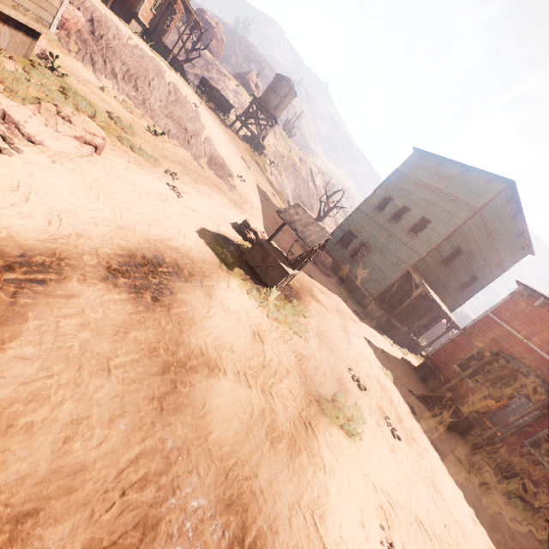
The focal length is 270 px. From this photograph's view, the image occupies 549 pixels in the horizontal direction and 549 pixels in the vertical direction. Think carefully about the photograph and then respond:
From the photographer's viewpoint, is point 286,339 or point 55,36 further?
point 55,36

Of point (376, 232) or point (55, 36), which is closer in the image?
point (55, 36)

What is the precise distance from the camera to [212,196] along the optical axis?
11.6 meters

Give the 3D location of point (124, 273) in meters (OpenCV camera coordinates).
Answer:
(-2.30, -0.02, 4.22)

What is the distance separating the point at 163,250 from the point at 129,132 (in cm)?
642

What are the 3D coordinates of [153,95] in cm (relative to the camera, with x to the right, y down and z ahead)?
(-580, -855, 1312)

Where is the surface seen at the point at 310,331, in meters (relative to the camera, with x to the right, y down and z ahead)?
(1.04, 1.66, 7.98)

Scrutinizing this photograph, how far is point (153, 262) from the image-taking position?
4.96 m

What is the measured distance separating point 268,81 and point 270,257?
73.3 m

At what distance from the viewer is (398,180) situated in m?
21.5

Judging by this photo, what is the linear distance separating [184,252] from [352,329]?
27.6ft

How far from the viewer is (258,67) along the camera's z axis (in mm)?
65312

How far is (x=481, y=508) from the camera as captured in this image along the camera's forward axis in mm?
7613

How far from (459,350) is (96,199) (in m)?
17.2

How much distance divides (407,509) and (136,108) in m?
16.3

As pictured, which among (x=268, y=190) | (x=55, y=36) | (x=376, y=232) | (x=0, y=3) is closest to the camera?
(x=0, y=3)

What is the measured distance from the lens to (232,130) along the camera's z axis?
81.6 ft

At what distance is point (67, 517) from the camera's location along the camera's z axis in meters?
1.93

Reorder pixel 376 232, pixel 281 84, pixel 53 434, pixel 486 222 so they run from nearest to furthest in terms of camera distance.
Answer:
pixel 53 434
pixel 486 222
pixel 376 232
pixel 281 84

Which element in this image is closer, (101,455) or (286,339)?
(101,455)

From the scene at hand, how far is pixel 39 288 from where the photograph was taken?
3.03m

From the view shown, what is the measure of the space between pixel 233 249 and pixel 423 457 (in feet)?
25.6

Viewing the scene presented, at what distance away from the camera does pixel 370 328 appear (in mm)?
15484
